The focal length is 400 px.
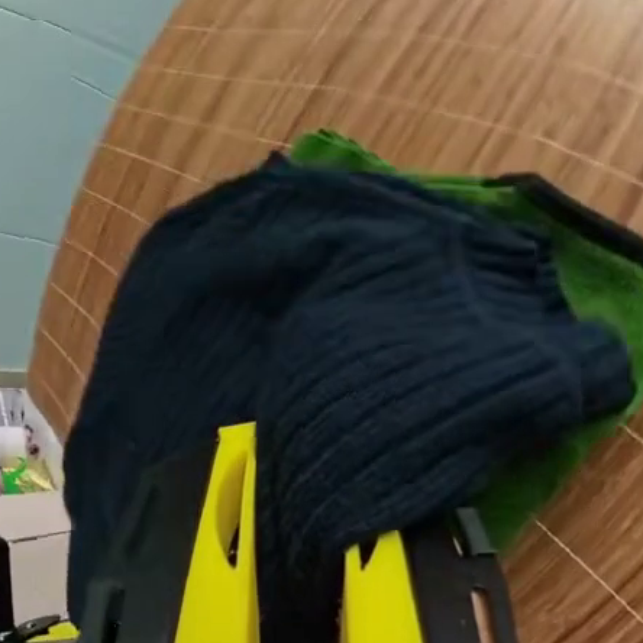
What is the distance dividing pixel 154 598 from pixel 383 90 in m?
0.33

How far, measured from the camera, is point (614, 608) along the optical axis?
5.28 inches

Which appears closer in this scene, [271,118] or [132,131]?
[271,118]

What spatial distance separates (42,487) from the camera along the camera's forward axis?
178.1 centimetres

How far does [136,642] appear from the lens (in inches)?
1.90

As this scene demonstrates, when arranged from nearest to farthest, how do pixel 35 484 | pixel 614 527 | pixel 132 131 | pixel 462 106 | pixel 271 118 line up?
pixel 614 527 < pixel 462 106 < pixel 271 118 < pixel 132 131 < pixel 35 484

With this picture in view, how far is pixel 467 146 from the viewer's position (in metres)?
0.24

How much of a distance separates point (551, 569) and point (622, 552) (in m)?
0.04

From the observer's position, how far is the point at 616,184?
18.5 centimetres

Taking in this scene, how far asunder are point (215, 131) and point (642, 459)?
43.0 cm

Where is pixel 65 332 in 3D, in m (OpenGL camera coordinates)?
(-0.354, 0.005, -0.503)

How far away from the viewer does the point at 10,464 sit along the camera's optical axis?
1867mm

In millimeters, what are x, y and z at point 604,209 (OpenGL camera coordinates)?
(147, 69, -187)

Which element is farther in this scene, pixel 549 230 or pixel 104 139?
pixel 104 139

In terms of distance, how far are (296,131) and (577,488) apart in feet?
1.04

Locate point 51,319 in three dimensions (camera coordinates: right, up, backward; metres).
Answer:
(-0.401, 0.027, -0.534)

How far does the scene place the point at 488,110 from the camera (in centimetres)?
23.6

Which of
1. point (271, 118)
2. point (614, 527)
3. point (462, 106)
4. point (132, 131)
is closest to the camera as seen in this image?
point (614, 527)

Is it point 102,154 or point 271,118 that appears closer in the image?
point 271,118

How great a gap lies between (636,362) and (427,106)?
206 mm

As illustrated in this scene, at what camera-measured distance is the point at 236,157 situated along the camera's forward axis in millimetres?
361

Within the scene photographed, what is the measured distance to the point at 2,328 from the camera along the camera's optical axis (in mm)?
1042

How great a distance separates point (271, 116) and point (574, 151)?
0.24m
